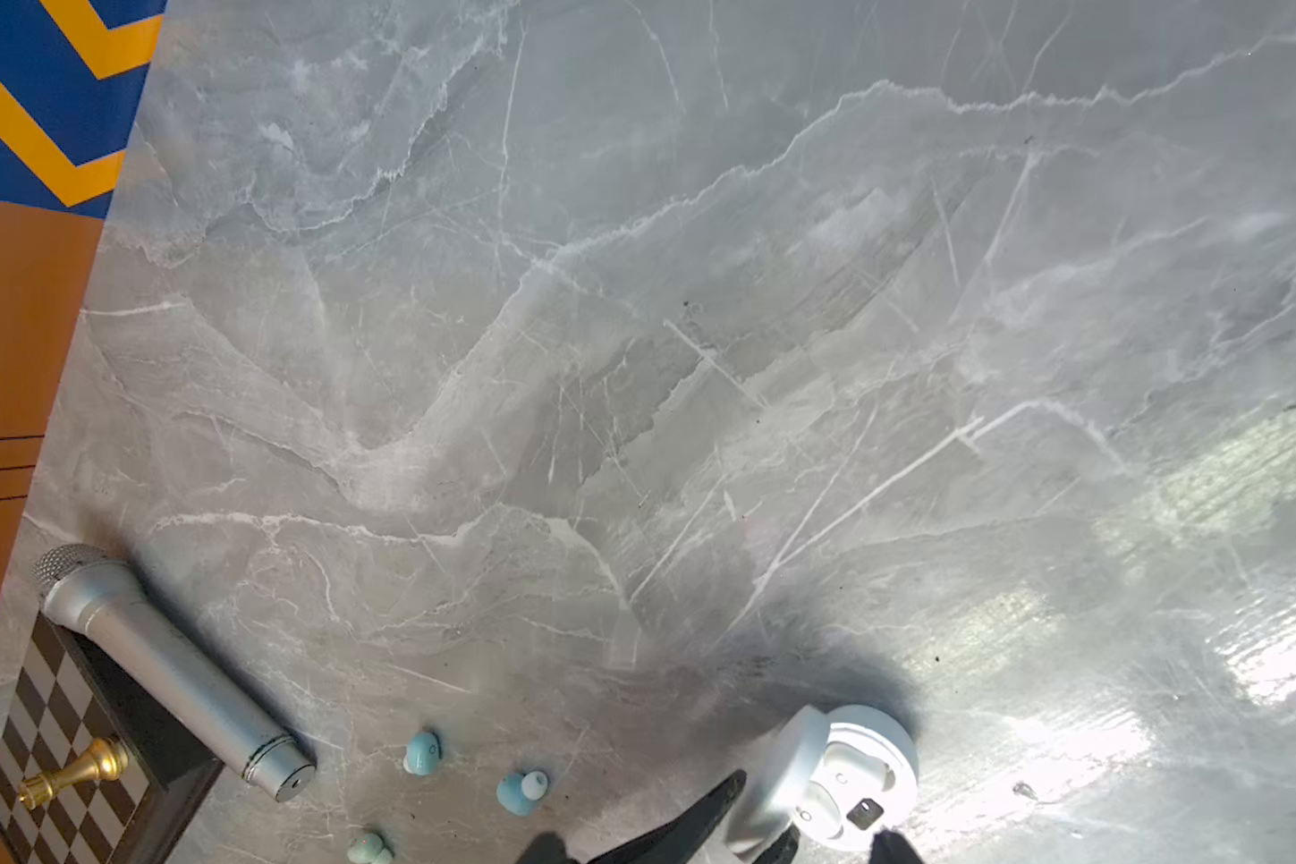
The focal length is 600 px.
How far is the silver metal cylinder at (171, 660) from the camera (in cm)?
39.6
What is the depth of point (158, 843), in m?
0.46
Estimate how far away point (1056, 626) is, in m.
0.20
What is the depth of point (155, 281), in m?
0.36
